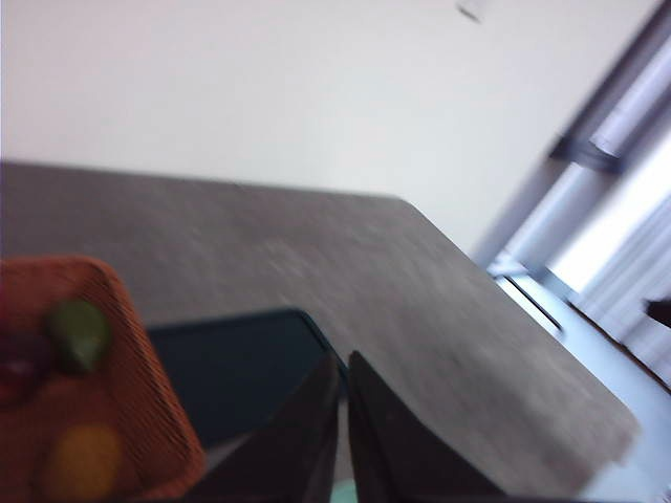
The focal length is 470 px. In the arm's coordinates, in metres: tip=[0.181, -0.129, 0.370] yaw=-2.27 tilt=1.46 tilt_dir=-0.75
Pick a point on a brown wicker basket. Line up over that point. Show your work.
Brown wicker basket: at (129, 395)
Where the gripper would land: below the image
Offset right in the image ≈ -0.090 m
Offset up in the image ≈ 0.243 m
Image right, in the arm's axes = (cos(yaw), sin(yaw)) = (cos(-2.27), sin(-2.27)) = (-0.644, -0.765)
Image up, in the arm's axes = (-sin(yaw), cos(yaw)) = (0.765, -0.644)
Move = offset right × image right + offset up × image up = -0.090 × (-0.644, -0.765) + 0.243 × (0.765, -0.644) = (0.244, -0.088) m
Goal = tip + move = (0.181, -0.129) + (0.244, -0.088) = (0.425, -0.217) m
Distance to move = √(0.244² + (-0.088)²) = 0.259 m
Lined up already (within 0.02 m)? 0.259 ≥ 0.02, so no
